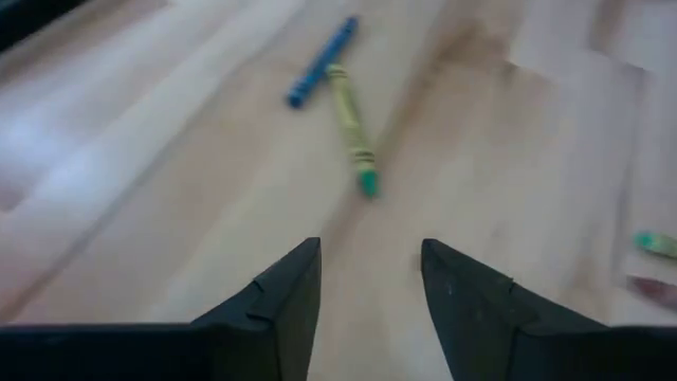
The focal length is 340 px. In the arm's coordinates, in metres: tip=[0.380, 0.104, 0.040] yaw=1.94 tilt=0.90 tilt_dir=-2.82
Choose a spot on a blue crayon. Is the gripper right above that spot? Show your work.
Blue crayon: at (302, 89)
Spot straight below the gripper: (359, 294)
Error right in the picture ~ -0.032 m
Error up in the picture ~ 0.115 m
Picture right, in the arm's axes = (cos(yaw), sin(yaw)) = (cos(1.94), sin(1.94)) = (-0.361, 0.933)
Picture up, in the arm's axes = (-sin(yaw), cos(yaw)) = (-0.933, -0.361)
Move = error right * picture right + error up * picture up = -0.032 * (-0.361, 0.933) + 0.115 * (-0.933, -0.361) = (-0.096, -0.071) m
Target = tip + move = (0.380, 0.104) + (-0.096, -0.071) = (0.284, 0.033) m
Distance to move = sqrt((-0.096)**2 + (-0.071)**2) = 0.119 m
Lined up (within 0.02 m)? 0.119 >= 0.02, so no
